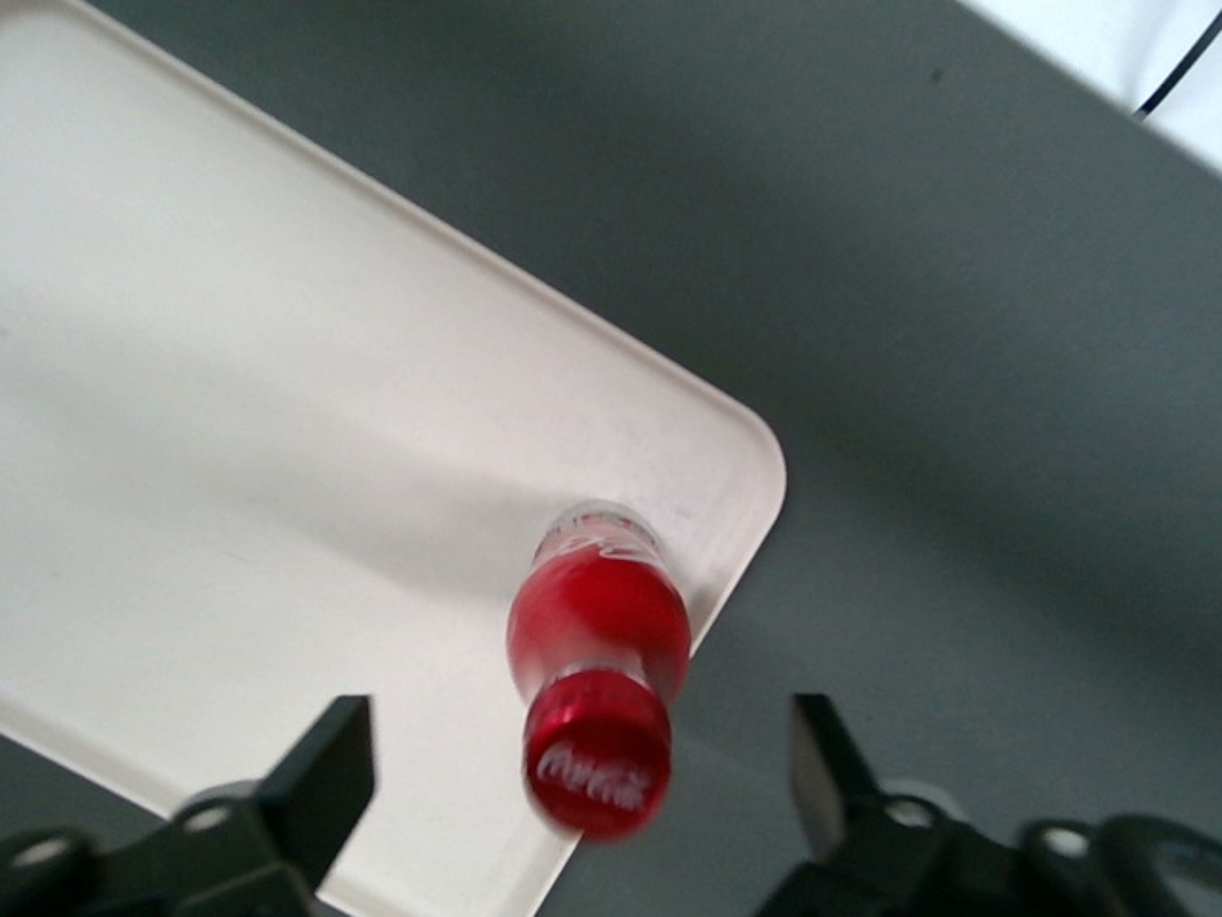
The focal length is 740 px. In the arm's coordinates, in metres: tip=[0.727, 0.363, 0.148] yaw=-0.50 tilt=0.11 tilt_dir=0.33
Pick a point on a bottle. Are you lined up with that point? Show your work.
Bottle: pixel (600, 635)
Spot straight below the gripper: (573, 712)
Gap right in the picture: about 0.007 m
Gap up in the picture: about 0.008 m
Picture right, in the arm's axes = (cos(yaw), sin(yaw)) = (cos(-0.50), sin(-0.50)) = (0.878, -0.479)
Picture up, in the arm's axes = (-sin(yaw), cos(yaw)) = (0.479, 0.878)
Move = gap right * picture right + gap up * picture up = 0.007 * (0.878, -0.479) + 0.008 * (0.479, 0.878) = (0.010, 0.004) m
Target = tip + move = (0.727, 0.363) + (0.010, 0.004) = (0.737, 0.367) m
Distance to move = sqrt(0.010^2 + 0.004^2) = 0.011 m
Lined up (within 0.02 m)? 0.011 < 0.02, so yes
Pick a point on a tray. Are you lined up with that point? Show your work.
Tray: pixel (298, 421)
Spot straight below the gripper: (573, 712)
Gap right in the picture: about -0.112 m
Gap up in the picture: about 0.065 m
Picture right, in the arm's axes = (cos(yaw), sin(yaw)) = (cos(-0.50), sin(-0.50)) = (0.878, -0.479)
Picture up, in the arm's axes = (-sin(yaw), cos(yaw)) = (0.479, 0.878)
Move = gap right * picture right + gap up * picture up = -0.112 * (0.878, -0.479) + 0.065 * (0.479, 0.878) = (-0.067, 0.111) m
Target = tip + move = (0.727, 0.363) + (-0.067, 0.111) = (0.660, 0.474) m
Distance to move = sqrt((-0.067)^2 + 0.111^2) = 0.130 m
Lined up (within 0.02 m)? 0.130 >= 0.02, so no
